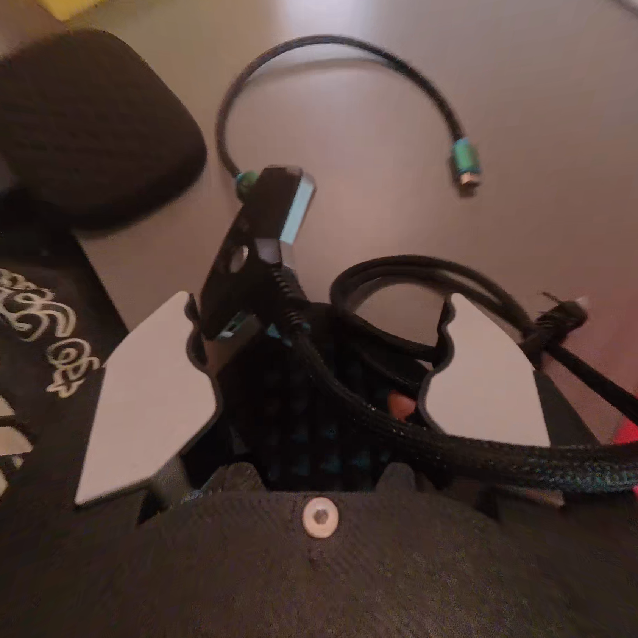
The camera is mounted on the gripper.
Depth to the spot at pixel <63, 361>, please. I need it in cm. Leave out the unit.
18.4
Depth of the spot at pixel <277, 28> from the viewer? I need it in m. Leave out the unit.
0.279
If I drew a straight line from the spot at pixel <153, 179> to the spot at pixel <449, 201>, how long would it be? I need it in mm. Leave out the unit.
219
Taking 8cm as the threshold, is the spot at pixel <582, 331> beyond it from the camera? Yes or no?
Yes.
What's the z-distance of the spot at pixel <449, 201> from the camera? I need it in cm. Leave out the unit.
23.2
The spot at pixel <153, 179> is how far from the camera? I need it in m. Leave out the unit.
0.210
